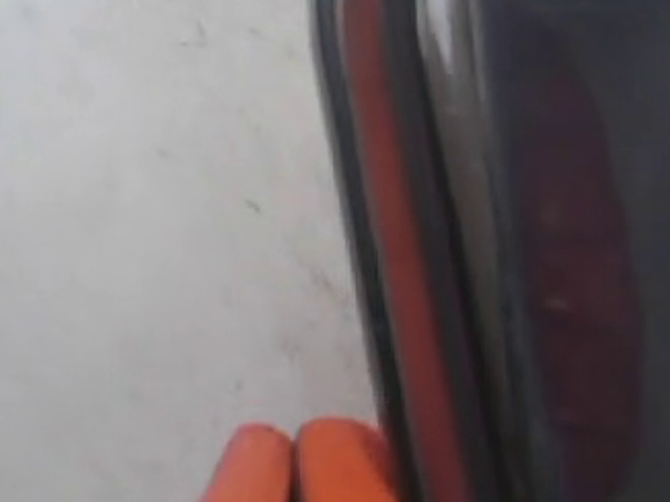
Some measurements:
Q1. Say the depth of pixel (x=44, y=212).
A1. Measured from the camera, pixel (x=44, y=212) is 17.1 cm away.

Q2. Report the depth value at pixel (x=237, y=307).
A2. Relative to the camera, pixel (x=237, y=307) sits at a depth of 17.8 cm.

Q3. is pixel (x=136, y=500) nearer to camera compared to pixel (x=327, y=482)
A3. no

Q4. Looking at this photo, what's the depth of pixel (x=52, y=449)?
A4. In this image, the depth of pixel (x=52, y=449) is roughly 16.6 cm.

